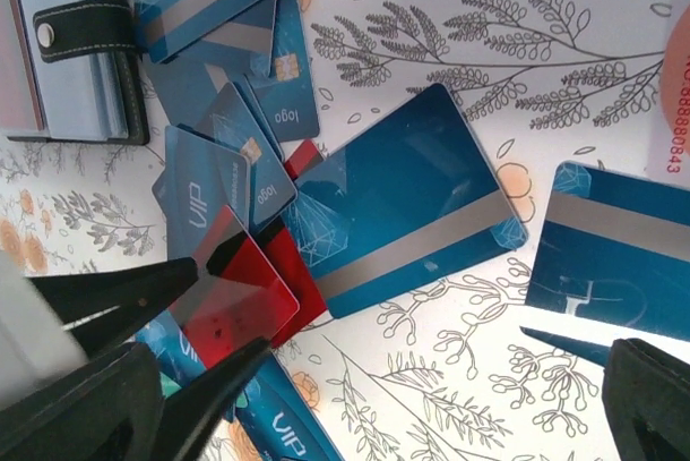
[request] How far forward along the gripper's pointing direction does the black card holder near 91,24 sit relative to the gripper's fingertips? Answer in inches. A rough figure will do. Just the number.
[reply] 5
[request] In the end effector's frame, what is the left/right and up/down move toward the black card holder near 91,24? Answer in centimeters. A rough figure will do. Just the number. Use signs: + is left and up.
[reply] [+13, +5]
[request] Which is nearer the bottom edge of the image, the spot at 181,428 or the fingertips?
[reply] the spot at 181,428
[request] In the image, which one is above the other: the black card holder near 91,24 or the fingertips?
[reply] the black card holder near 91,24
